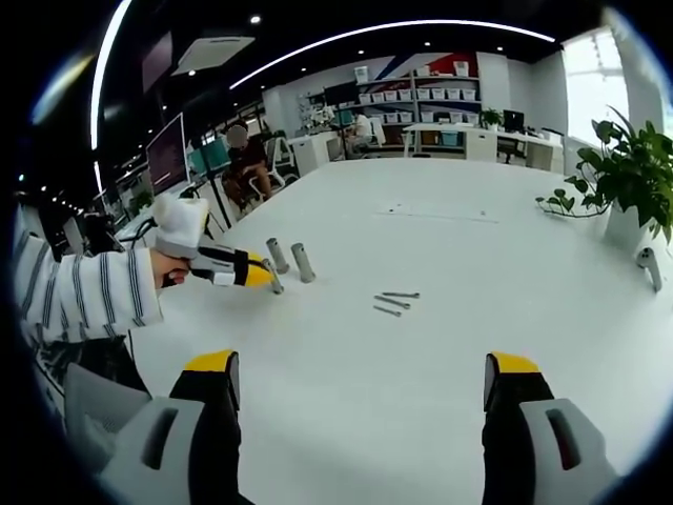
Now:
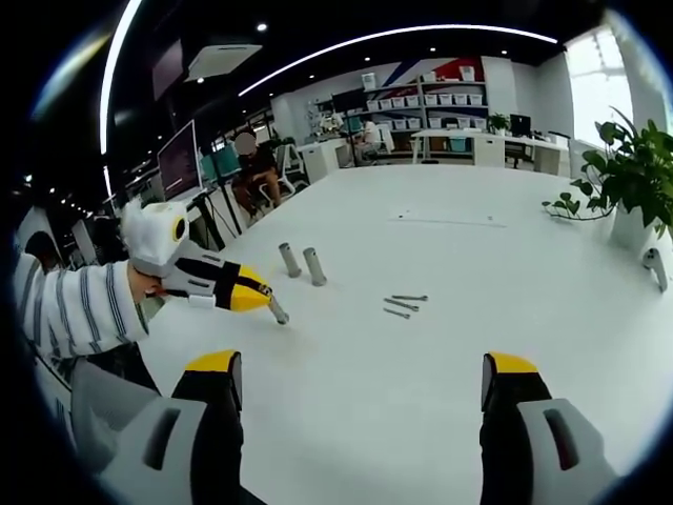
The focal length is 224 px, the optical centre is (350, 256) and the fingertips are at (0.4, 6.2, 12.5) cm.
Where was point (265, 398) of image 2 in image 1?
[260, 394]
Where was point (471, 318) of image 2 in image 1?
[464, 315]
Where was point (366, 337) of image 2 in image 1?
[357, 335]
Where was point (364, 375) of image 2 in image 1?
[356, 374]
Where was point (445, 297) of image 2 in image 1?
[437, 293]
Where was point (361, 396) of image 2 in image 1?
[354, 395]
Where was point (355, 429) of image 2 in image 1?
[350, 429]
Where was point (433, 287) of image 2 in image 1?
[425, 283]
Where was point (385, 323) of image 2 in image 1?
[377, 321]
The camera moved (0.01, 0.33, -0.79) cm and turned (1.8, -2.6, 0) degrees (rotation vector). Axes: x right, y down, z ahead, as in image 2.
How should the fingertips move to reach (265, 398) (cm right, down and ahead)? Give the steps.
In image 1: (260, 394)
Lens distortion: too large to triangulate
Estimated depth ≈ 21.3 cm
Right of the camera ≈ -10.2 cm
Down from the camera ≈ 16.8 cm
Offset = (right, down, depth) - fingertips = (-10.2, 16.8, 21.3) - (0.4, 6.2, 12.5) = (-10.6, 10.6, 8.8) cm
If I closed now, would that point be between the fingertips? no
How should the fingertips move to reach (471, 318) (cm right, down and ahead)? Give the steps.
In image 1: (464, 315)
Lens distortion: too large to triangulate
Estimated depth ≈ 25.4 cm
Right of the camera ≈ 15.8 cm
Down from the camera ≈ 8.0 cm
Offset = (right, down, depth) - fingertips = (15.8, 8.0, 25.4) - (0.4, 6.2, 12.5) = (15.4, 1.8, 12.9) cm
If I closed now, would that point be between the fingertips? no
